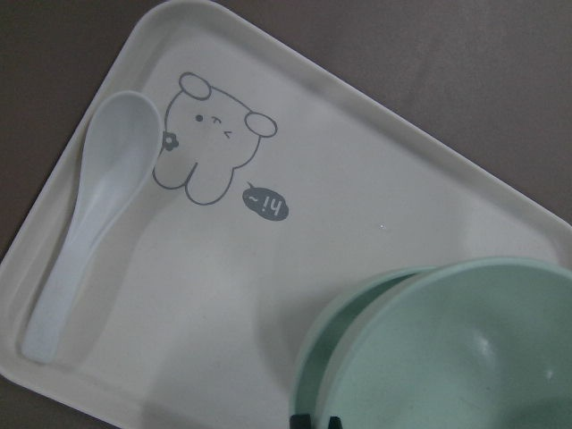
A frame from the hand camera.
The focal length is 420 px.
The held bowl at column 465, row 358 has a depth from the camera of 20.1 cm.
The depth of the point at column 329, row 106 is 24.1 cm.
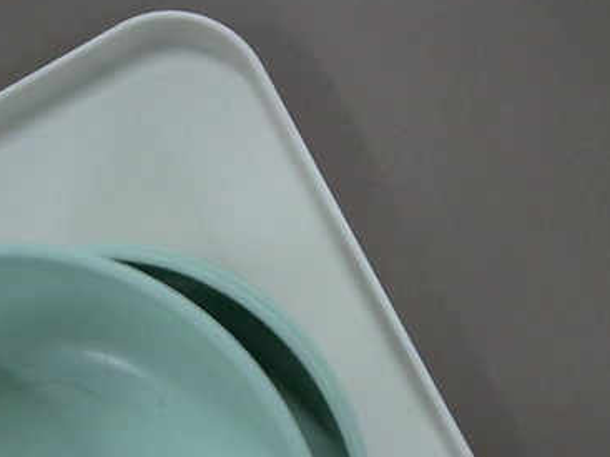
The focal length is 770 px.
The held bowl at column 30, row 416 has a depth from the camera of 22.0 cm.
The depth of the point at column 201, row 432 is 21.6 cm.
